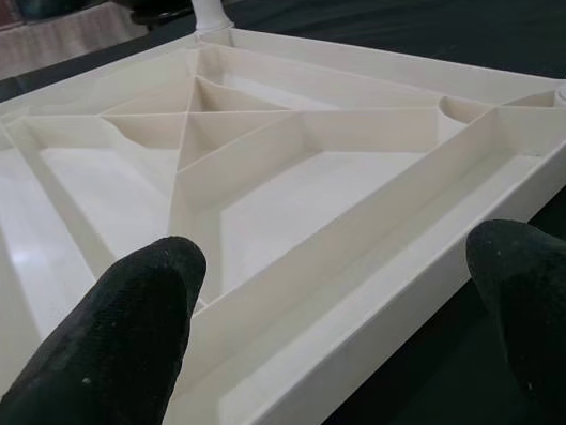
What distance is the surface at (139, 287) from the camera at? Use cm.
7.7 cm
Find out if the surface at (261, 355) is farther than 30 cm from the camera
nope
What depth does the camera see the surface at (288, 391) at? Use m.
0.120 m
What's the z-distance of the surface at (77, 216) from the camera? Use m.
0.259 m
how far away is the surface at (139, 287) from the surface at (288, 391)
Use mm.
62 mm
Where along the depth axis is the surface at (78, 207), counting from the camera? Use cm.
27.0 cm
